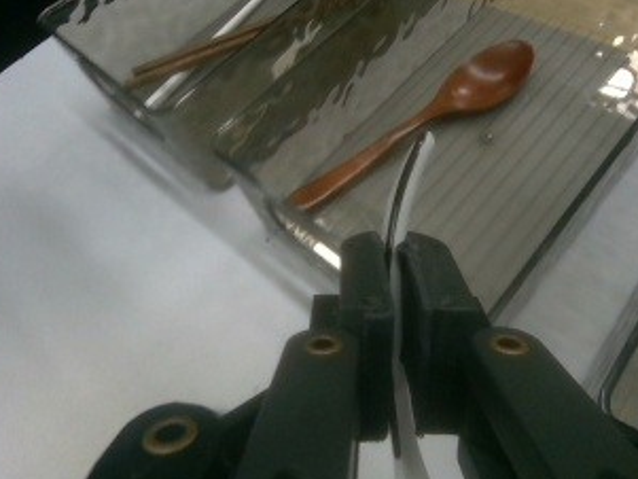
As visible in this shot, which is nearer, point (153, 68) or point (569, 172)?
point (569, 172)

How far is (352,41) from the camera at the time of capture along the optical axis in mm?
257

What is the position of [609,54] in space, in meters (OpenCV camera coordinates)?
(0.190, -0.121, 0.287)

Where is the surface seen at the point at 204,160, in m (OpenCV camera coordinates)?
(-0.068, -0.048, 0.282)

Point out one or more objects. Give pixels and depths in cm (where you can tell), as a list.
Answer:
- white plastic spoon (403, 210)
- brown wooden spoon (410, 121): 28.8 cm

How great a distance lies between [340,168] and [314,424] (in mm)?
235

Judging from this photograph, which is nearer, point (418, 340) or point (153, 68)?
point (418, 340)

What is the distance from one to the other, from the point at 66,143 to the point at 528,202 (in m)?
0.337

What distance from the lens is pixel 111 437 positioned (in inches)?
9.64

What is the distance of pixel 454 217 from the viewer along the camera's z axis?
25.6cm

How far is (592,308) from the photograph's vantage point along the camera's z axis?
0.217 m

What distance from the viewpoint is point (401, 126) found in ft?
0.949

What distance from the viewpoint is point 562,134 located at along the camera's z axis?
26.6cm

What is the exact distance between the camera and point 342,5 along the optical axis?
0.283 meters

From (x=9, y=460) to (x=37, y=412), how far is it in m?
0.025

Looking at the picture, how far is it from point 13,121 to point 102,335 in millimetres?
230

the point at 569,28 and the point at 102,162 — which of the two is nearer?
the point at 569,28

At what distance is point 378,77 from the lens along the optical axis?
290mm
